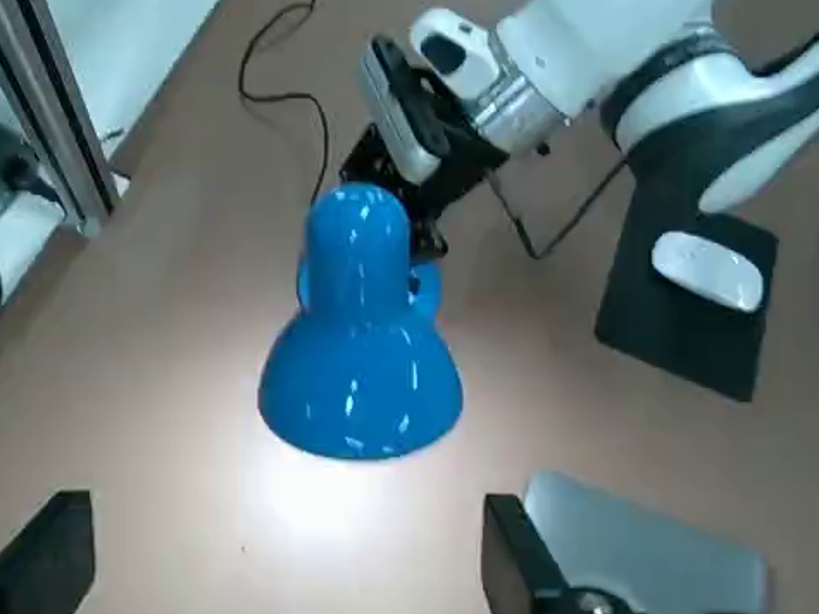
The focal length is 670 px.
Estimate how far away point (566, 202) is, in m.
0.724
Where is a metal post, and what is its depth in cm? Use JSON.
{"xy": [16, 38], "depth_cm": 43.0}
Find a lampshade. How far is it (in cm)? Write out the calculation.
Location: (359, 330)
Edge pixels: (305, 225), (381, 460)
Apparent size = sqrt((381 - 305)^2 + (460 - 225)^2) = 247 px
Physical size ≈ 12.1 cm
Depth = focal length * physical size / apparent size = 670 * 12.1 / 247 = 32.8 cm
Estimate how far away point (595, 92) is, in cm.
45.7
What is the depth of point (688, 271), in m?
0.684
